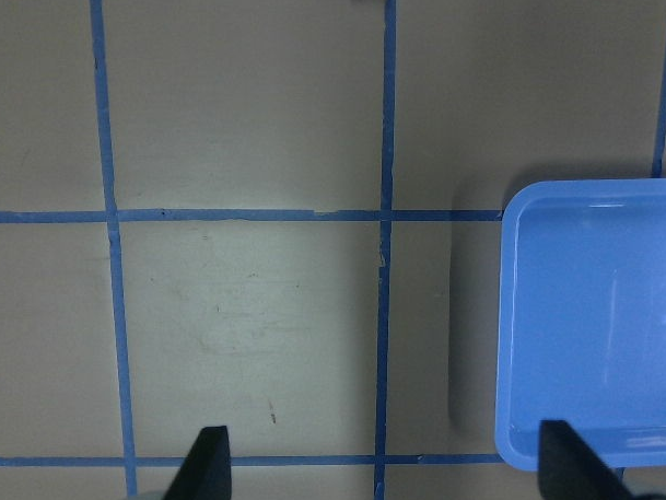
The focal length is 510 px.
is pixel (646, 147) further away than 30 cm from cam Yes
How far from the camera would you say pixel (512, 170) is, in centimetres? 44.3 cm
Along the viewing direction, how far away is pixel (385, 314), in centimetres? 46.5 cm
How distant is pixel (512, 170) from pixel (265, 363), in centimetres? 28.3 cm
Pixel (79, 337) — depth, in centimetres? 46.5 cm
